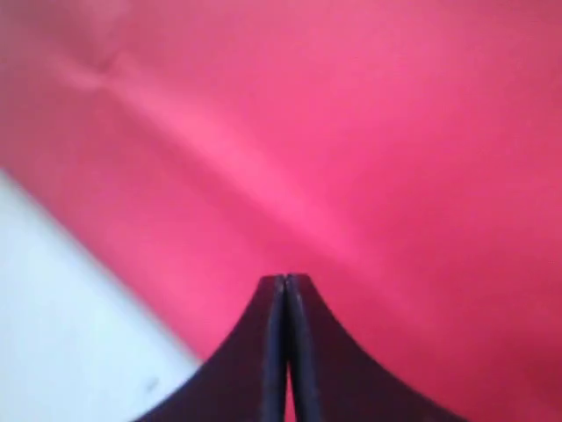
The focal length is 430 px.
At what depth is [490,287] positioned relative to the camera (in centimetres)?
16.2

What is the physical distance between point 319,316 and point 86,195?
25.8 centimetres

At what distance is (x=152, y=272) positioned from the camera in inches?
10.79

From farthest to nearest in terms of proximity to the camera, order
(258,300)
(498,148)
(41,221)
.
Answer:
(41,221)
(498,148)
(258,300)

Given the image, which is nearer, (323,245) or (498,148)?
(498,148)

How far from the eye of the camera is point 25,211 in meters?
0.35

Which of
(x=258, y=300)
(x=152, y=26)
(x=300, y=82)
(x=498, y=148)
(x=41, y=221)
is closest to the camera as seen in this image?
(x=258, y=300)

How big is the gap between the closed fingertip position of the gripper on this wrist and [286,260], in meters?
0.10

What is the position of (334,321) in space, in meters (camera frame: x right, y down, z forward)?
(0.012, 0.027, 0.091)

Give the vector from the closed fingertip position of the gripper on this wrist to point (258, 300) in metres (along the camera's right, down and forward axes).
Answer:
(-0.006, -0.007, -0.021)

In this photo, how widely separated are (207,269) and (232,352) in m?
0.17

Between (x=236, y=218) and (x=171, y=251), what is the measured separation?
0.06m

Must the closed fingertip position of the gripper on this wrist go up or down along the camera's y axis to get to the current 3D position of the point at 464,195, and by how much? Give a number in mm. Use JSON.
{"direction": "up", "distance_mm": 30}

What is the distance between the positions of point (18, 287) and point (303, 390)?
0.38m

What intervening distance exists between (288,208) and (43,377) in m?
0.30

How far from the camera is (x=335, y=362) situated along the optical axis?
7.5 centimetres

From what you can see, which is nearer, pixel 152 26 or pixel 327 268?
pixel 327 268

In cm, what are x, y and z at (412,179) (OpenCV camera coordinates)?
(5.4, -0.5, 17.5)

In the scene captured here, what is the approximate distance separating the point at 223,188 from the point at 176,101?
5.9cm

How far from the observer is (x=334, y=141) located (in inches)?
7.63

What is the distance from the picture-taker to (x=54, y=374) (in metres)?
0.36

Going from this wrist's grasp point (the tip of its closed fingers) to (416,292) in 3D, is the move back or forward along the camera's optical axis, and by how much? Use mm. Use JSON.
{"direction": "forward", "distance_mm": 59}

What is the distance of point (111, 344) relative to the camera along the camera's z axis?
311mm

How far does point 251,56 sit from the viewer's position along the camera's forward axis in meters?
0.21

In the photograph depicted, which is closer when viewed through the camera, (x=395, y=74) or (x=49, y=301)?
(x=395, y=74)

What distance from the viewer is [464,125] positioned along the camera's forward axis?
0.533 ft

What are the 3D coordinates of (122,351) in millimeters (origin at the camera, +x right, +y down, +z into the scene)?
(-110, 111, 305)
